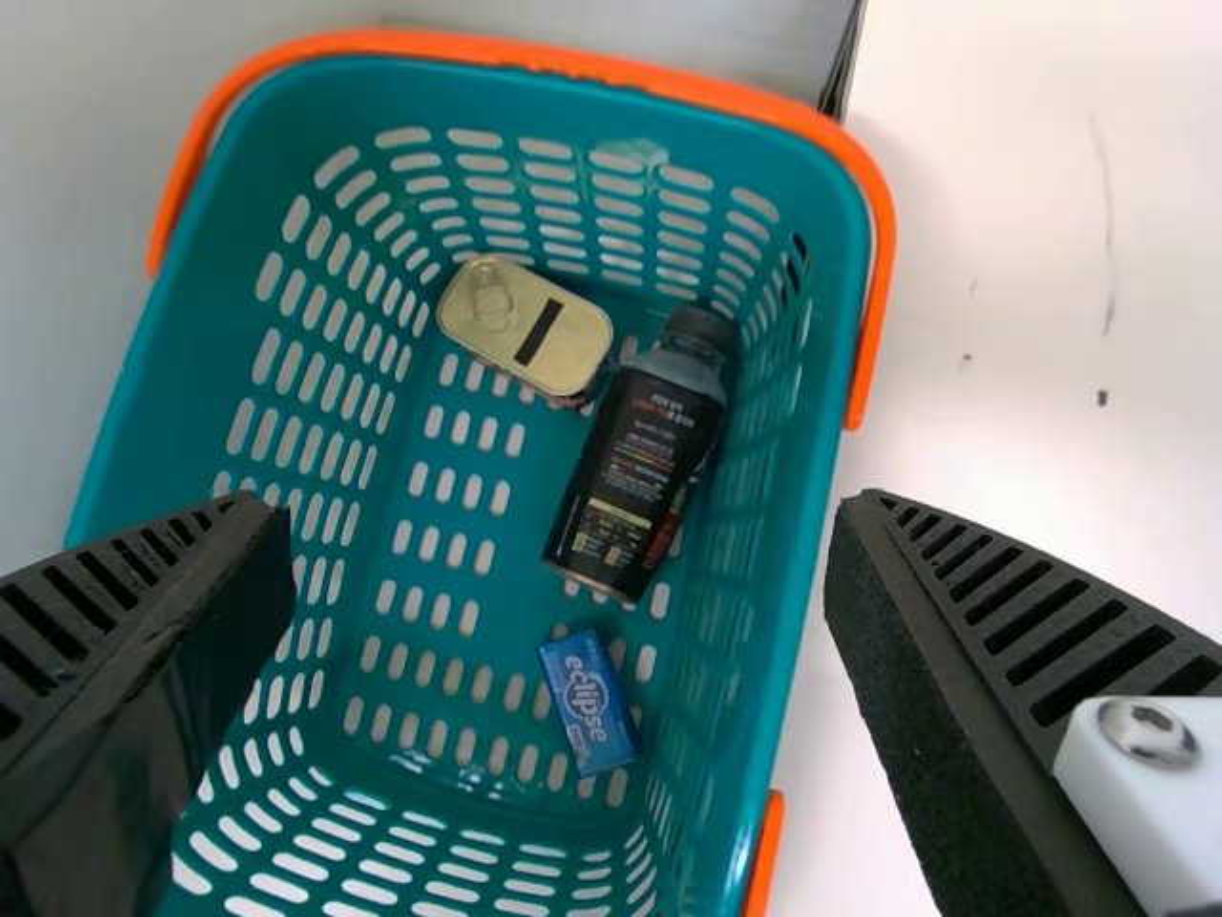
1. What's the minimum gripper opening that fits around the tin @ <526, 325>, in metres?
Looks like 0.058 m.
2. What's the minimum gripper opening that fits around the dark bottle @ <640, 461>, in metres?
Looks like 0.063 m.
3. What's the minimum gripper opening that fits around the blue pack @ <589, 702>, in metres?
Looks like 0.036 m.
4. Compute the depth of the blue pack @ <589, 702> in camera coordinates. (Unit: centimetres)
The camera is 41.5 cm from the blue pack @ <589, 702>.
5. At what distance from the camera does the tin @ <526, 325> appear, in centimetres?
It's roughly 42.9 cm from the lens.
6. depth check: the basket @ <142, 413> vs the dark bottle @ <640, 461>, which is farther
The more distant is the dark bottle.
